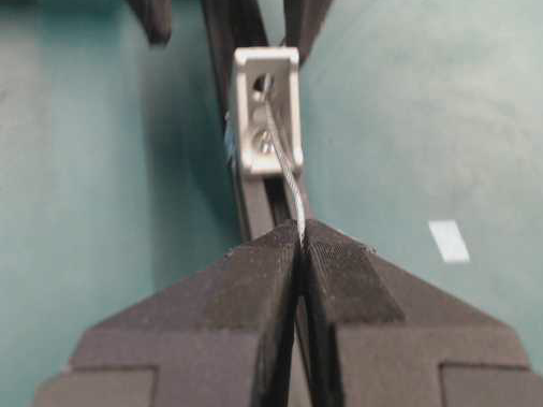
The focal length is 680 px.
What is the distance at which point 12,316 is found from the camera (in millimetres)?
106

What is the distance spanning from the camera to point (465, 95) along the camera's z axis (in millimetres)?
302

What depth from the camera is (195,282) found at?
0.087 metres

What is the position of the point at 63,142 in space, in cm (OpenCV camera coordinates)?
(-7.8, -2.3, 25.6)

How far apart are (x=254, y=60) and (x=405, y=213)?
8.9 cm

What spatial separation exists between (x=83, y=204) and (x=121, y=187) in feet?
0.050

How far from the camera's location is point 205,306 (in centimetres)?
7.5

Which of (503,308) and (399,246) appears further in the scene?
(399,246)

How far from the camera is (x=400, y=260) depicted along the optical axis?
0.789ft

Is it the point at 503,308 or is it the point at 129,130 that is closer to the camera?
the point at 503,308

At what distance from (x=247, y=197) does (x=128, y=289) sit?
0.200 ft

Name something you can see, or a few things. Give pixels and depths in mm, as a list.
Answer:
- block (267,113): 215 mm

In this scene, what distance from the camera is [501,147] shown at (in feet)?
0.930

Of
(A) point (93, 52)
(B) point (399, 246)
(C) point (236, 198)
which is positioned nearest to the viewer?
(C) point (236, 198)

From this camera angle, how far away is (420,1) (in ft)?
1.134

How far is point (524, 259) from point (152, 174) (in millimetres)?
139

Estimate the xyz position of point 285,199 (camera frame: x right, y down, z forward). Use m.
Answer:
(0.004, -0.001, 0.208)

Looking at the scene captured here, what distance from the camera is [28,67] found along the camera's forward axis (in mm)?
280
